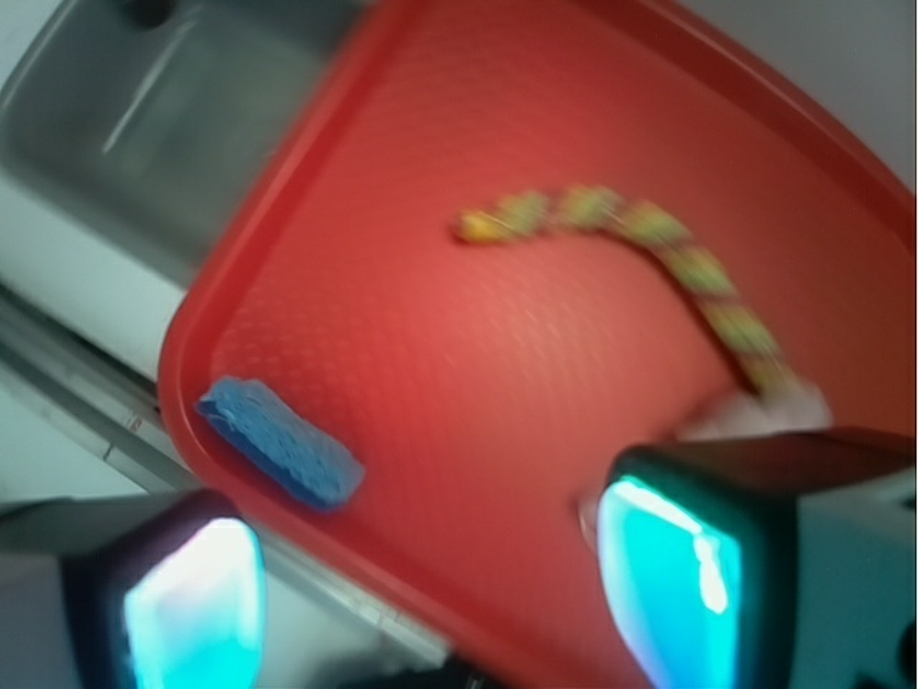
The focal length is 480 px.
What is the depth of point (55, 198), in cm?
20.9
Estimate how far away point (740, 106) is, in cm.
21.7
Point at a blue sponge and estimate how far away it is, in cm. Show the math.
Position in the image: (317, 470)
Edges: (212, 386), (349, 495)
Size in the image = √((349 - 212)² + (495 - 386)²) = 175 px
Actual size ≈ 6.6 cm
Distance = focal length · actual size / size in the image = 480 · 6.6 / 175 = 18.1 cm
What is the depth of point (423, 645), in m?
0.20
